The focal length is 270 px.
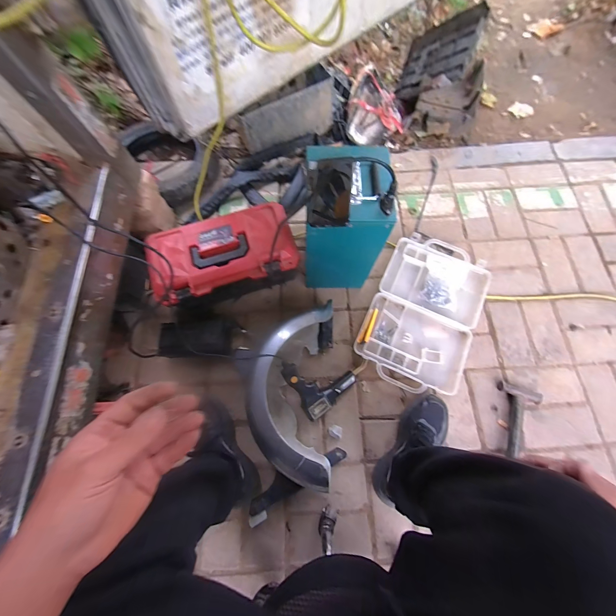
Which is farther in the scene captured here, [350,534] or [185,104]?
[350,534]

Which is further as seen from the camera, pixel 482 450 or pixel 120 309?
pixel 120 309

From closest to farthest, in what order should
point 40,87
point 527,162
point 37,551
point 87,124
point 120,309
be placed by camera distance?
1. point 37,551
2. point 40,87
3. point 87,124
4. point 120,309
5. point 527,162

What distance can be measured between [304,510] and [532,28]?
201.1 cm

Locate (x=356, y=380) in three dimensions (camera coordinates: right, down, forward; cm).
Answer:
(12.9, 19.6, 72.7)

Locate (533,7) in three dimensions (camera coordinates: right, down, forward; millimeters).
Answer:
(1014, -1354, 1218)

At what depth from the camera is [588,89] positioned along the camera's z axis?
1.028 meters

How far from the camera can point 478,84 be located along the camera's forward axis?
995mm

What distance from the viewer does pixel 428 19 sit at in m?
1.086

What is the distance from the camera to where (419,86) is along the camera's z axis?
0.955 metres

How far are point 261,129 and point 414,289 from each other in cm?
69.1

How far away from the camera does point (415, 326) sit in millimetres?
774

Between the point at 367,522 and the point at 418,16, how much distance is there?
5.798ft

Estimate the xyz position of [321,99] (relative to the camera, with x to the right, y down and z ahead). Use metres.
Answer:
(0.044, -0.665, 0.862)

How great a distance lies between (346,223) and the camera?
1.570ft

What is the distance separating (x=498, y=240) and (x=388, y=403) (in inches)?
24.70

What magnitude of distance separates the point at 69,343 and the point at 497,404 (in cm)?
96.0

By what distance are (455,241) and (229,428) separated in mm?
853

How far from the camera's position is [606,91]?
1.035 metres

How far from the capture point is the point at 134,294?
784 millimetres

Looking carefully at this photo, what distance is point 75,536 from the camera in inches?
7.28

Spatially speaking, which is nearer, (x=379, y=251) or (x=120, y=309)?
(x=379, y=251)

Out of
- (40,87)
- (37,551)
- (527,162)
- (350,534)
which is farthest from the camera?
(527,162)
